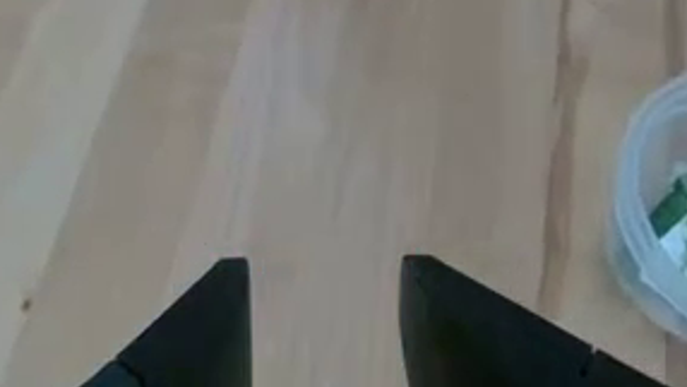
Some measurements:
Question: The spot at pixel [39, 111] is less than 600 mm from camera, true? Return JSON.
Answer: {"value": true}

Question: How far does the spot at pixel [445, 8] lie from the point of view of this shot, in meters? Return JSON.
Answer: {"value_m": 0.354}

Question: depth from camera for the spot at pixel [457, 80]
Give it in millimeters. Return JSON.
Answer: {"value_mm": 338}

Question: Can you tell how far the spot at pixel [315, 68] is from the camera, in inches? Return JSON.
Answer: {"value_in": 13.1}

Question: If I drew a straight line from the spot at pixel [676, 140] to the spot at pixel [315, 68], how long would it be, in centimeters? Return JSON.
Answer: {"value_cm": 15.0}

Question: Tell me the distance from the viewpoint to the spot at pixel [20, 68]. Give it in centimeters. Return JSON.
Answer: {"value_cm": 31.8}

